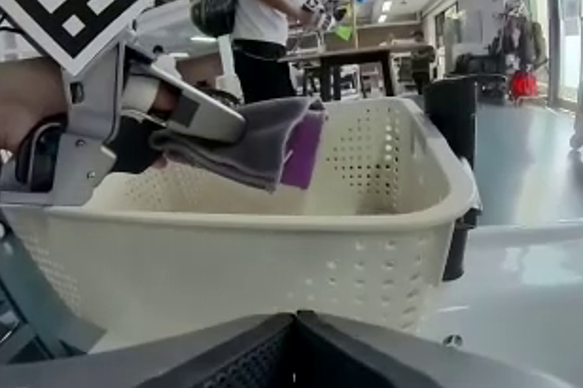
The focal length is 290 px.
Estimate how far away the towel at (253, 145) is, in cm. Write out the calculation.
Real size ≈ 13.3 cm
Endpoints: (160, 151), (319, 141)
Apparent size = √((319 - 160)² + (151 - 141)²) = 159 px
Depth = focal length · real size / apparent size = 290 · 13.3 / 159 = 24.3 cm
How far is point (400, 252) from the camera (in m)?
0.10
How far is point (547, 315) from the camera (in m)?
0.19
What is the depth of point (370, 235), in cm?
10.0
